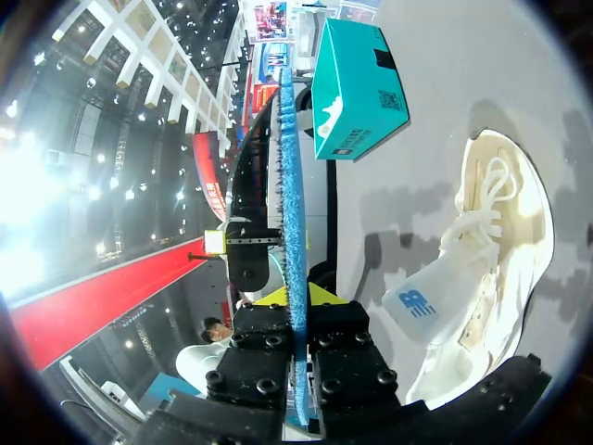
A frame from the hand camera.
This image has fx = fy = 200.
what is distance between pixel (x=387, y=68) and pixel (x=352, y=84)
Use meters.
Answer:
about 0.11 meters
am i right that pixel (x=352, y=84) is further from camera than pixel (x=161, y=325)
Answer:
nope
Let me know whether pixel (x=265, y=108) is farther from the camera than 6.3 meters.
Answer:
nope
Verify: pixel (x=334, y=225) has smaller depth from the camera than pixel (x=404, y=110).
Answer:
nope
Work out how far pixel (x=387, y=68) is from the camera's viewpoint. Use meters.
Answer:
about 0.30 meters
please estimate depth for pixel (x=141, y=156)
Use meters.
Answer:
about 3.66 meters
